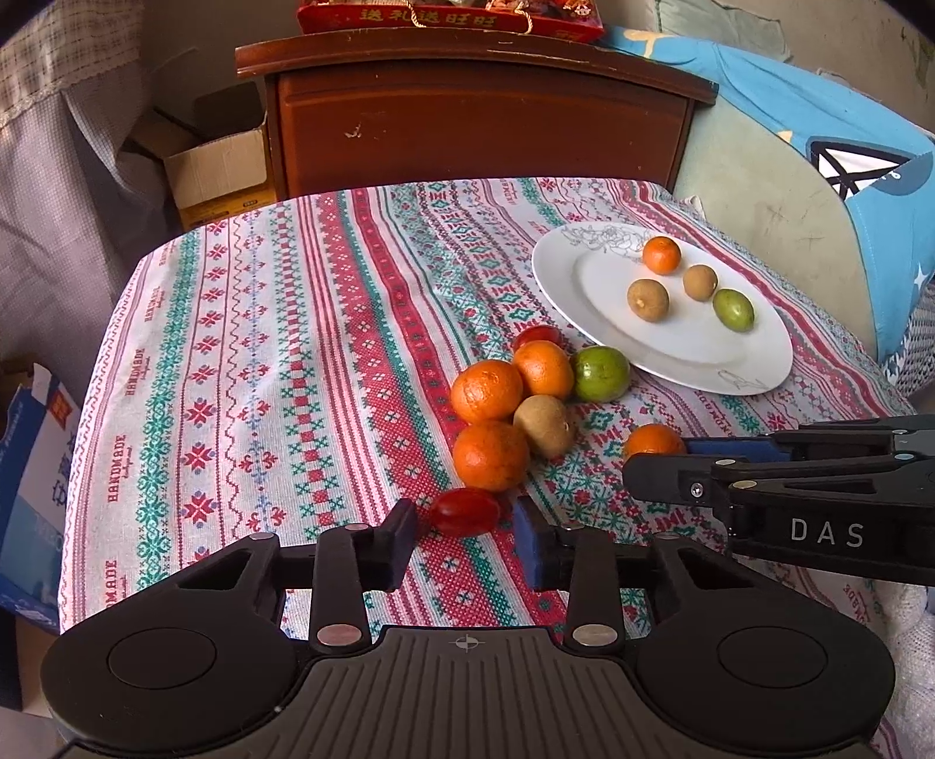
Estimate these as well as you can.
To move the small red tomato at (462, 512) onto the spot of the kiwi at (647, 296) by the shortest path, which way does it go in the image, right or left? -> right
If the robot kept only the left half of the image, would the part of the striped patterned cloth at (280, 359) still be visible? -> yes
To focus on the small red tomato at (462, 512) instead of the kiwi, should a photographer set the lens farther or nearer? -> nearer
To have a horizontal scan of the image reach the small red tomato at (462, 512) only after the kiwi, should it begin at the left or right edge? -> right
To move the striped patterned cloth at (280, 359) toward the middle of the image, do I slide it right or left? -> right
